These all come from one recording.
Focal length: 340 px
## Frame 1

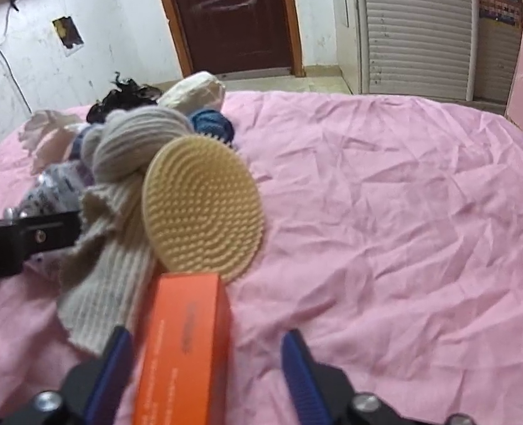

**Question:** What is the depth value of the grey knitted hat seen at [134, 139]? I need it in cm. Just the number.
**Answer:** 15.3

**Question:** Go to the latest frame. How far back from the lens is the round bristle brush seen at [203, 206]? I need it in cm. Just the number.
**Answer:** 15.4

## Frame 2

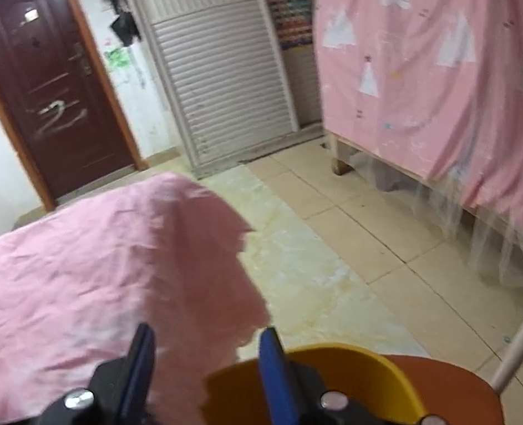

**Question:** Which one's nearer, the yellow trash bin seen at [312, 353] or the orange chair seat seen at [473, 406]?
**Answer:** yellow trash bin

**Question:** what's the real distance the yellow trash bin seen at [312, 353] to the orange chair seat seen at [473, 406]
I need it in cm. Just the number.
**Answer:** 31.7

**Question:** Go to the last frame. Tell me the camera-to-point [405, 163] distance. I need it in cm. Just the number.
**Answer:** 127.9

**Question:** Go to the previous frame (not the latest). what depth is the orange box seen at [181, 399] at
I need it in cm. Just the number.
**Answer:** 8.6

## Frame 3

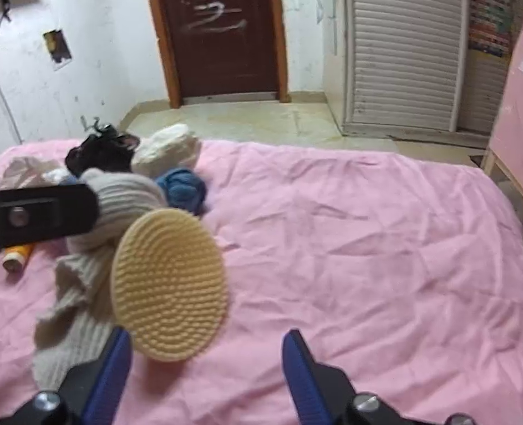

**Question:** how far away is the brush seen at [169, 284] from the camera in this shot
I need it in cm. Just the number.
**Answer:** 15.5

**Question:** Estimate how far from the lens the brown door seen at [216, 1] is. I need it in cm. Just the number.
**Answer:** 205.5

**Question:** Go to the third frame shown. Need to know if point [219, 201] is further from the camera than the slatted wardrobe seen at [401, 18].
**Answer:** No

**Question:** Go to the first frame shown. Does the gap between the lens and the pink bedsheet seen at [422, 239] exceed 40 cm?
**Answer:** No

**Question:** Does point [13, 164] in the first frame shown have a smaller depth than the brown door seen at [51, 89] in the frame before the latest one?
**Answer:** Yes

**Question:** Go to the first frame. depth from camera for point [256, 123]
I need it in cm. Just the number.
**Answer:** 25.8

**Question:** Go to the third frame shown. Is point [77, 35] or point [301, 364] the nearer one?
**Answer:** point [301, 364]

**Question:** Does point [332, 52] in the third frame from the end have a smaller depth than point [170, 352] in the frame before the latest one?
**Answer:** No

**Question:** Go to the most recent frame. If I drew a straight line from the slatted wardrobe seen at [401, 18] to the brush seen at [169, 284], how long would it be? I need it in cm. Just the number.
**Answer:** 194.4

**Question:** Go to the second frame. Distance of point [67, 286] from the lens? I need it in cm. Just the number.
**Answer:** 23.7

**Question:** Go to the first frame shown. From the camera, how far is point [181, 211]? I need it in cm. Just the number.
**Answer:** 14.4

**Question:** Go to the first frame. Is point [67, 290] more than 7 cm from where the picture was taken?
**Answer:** Yes

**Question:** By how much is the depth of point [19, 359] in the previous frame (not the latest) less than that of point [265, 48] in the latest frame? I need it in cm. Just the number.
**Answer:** 209.8

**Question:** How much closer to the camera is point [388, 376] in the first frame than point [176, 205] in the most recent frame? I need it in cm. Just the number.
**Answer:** 11.4

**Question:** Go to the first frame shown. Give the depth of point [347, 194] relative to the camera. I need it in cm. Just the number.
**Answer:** 18.4

